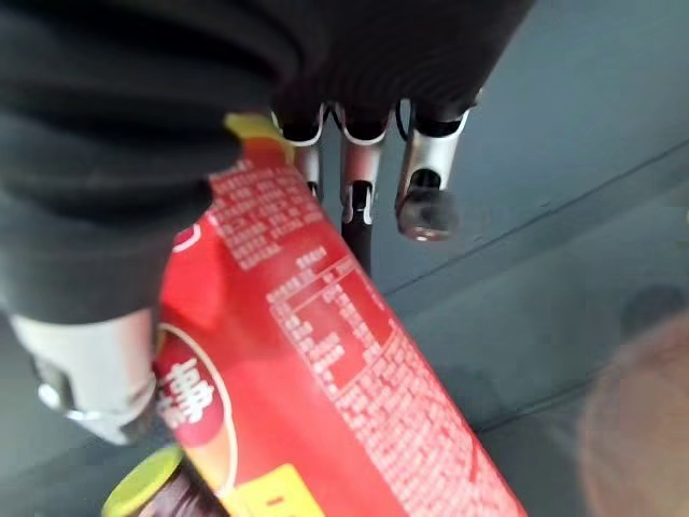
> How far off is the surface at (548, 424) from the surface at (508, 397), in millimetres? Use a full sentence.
Between the surface at (508, 397) and the surface at (548, 424), the distance is 68 mm.
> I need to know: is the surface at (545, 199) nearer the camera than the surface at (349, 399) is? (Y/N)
N.
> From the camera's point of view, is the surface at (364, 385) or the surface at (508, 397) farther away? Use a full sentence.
Of the surface at (508, 397) and the surface at (364, 385), the camera is farther from the surface at (508, 397).
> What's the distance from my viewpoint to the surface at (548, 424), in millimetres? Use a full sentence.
The surface at (548, 424) has a depth from the camera of 478 mm.
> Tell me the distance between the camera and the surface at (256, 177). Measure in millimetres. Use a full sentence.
The z-distance from the camera to the surface at (256, 177) is 92 mm.
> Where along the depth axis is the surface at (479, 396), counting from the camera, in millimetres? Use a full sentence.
Looking through the camera, the surface at (479, 396) is about 485 mm away.
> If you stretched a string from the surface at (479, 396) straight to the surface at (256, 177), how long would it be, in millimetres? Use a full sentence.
A string stretched from the surface at (479, 396) to the surface at (256, 177) would measure 500 mm.
